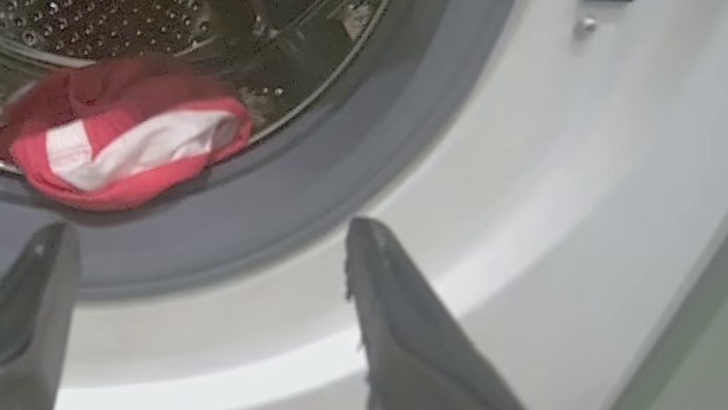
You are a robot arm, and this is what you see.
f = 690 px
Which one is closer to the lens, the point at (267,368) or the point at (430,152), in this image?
the point at (430,152)

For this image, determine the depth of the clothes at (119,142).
32.8 cm

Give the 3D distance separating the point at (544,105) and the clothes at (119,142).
19.7 cm

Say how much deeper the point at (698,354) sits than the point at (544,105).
14.2 cm

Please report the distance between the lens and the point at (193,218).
33.2 cm

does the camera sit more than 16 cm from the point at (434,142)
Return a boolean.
true

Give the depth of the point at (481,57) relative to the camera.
28.2 cm

